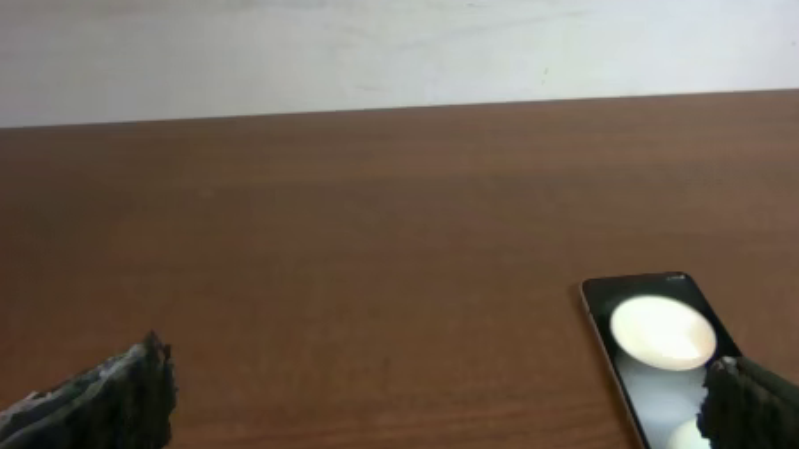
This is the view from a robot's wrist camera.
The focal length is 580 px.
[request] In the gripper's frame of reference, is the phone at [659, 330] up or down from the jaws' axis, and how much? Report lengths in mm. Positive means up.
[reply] -147
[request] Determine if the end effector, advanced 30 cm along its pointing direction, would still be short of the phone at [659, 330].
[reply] no
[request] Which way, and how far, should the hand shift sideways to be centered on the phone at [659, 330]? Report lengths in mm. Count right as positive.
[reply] +119
